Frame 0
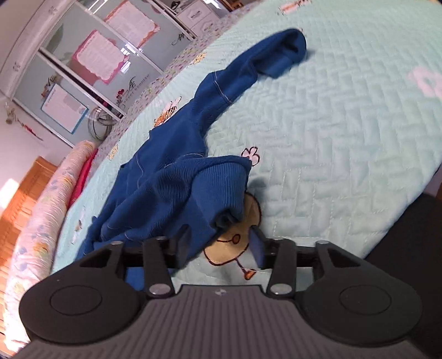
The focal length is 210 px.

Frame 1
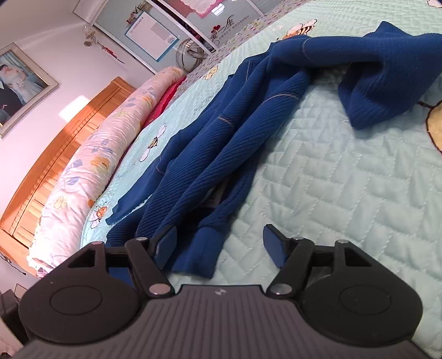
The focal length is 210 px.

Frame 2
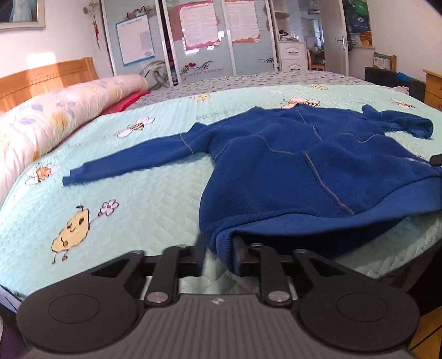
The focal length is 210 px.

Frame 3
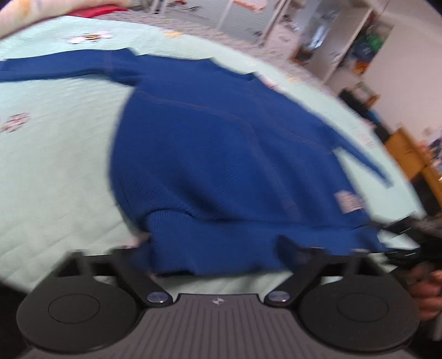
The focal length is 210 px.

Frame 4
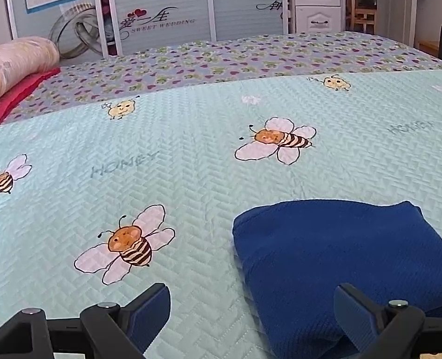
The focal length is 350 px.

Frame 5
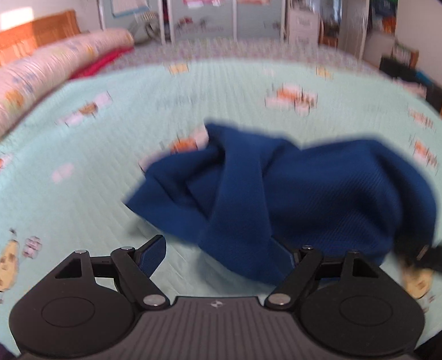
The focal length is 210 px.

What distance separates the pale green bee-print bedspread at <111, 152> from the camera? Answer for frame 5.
~34.4 centimetres

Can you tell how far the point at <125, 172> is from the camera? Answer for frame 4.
~58.6 centimetres

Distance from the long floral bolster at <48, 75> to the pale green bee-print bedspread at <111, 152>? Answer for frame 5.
~60.7 centimetres

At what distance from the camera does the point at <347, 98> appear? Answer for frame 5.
~52.2 centimetres

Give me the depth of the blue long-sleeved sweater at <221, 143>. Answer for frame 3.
~24.8 centimetres

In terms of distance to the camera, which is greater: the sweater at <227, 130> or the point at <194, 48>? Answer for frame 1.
the point at <194, 48>

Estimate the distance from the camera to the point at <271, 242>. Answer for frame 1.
~11.2 centimetres

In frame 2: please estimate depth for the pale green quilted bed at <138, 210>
~26.5 centimetres

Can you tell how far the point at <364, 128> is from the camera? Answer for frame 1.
~12.8 centimetres

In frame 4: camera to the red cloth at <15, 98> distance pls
~113.0 centimetres

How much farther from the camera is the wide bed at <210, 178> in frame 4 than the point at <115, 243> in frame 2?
32.5 centimetres

